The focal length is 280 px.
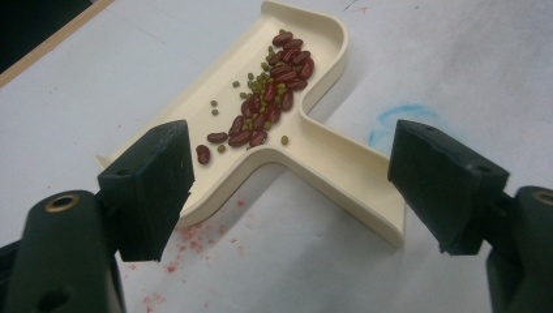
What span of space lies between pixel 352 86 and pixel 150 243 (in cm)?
15.0

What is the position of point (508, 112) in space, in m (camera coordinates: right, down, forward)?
(0.118, -0.022, 0.143)

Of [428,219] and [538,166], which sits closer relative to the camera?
[428,219]

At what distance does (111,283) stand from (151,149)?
0.129ft

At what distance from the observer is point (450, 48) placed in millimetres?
173

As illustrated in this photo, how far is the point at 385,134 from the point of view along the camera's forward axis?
0.157 metres

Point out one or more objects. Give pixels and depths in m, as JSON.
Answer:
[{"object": "beans", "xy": [271, 108], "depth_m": 0.184}, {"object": "handle", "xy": [339, 170], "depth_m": 0.154}]

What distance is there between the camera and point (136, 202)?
7.1cm

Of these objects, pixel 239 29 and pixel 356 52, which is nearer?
pixel 356 52

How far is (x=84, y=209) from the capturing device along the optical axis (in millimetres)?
66

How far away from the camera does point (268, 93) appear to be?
0.191 m

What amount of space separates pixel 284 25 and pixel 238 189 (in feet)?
0.467

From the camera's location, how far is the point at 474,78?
0.520 feet

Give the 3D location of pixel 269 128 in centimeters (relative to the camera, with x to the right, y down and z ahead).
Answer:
(-0.5, -1.8, 18.1)

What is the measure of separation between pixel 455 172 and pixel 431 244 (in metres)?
0.066

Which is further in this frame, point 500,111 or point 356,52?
point 356,52

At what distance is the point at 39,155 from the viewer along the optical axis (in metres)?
0.240

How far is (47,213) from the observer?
0.065 meters
